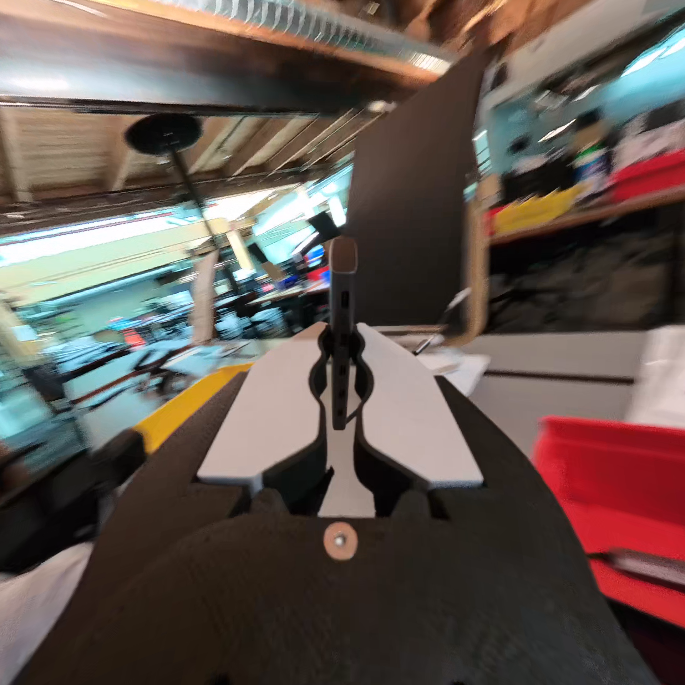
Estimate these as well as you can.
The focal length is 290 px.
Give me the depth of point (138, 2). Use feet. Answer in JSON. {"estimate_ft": 6.0}
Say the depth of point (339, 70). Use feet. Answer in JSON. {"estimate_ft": 11.6}
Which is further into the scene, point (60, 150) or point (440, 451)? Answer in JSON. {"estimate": "point (60, 150)"}
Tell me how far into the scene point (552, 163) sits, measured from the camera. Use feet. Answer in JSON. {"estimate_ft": 6.7}
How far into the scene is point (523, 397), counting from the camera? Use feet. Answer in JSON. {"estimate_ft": 1.6}
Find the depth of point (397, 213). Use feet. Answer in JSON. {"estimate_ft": 1.7}
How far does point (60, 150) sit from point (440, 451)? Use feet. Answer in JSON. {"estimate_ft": 20.0}
